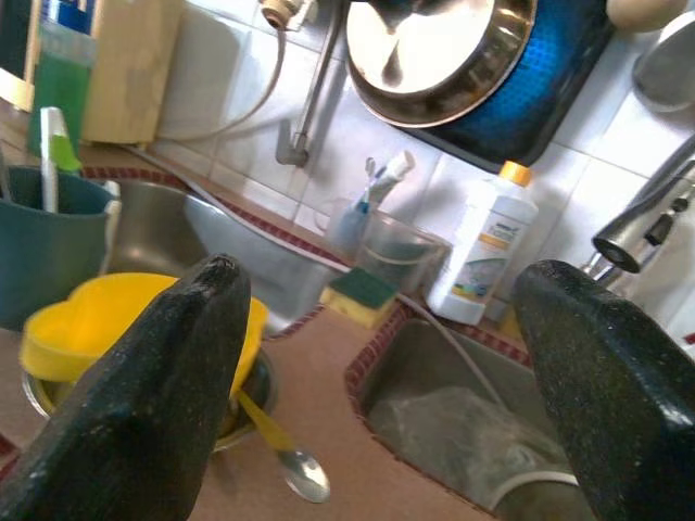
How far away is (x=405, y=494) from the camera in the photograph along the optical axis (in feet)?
0.952

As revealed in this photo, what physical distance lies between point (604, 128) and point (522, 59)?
6.14 inches

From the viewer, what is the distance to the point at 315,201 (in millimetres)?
752

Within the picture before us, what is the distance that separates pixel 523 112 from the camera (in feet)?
1.885

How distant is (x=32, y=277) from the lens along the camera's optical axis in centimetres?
26.4

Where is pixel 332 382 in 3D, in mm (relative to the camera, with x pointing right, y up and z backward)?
(-14, -111, -375)

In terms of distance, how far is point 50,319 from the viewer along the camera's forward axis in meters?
0.215

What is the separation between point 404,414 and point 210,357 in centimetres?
46.7

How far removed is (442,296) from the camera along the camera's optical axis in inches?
23.71

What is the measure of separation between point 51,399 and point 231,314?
0.631 feet

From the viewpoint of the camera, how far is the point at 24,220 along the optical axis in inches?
9.80

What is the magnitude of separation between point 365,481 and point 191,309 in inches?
10.30

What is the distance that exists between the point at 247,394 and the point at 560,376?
232mm

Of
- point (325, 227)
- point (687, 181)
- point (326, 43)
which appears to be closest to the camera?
point (687, 181)

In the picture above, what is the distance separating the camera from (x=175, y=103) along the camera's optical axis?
0.811 m

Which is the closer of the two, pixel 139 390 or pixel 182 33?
pixel 139 390

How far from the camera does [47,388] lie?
0.719 ft

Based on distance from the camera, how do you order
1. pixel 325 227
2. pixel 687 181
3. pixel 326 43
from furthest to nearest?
pixel 325 227, pixel 326 43, pixel 687 181

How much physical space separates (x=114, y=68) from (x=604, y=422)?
77.9 cm

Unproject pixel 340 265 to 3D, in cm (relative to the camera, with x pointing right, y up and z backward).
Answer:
(-1.2, -1.7, -63.1)

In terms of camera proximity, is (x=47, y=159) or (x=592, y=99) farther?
(x=592, y=99)

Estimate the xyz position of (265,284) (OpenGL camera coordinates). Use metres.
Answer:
(-0.135, -0.051, -0.710)
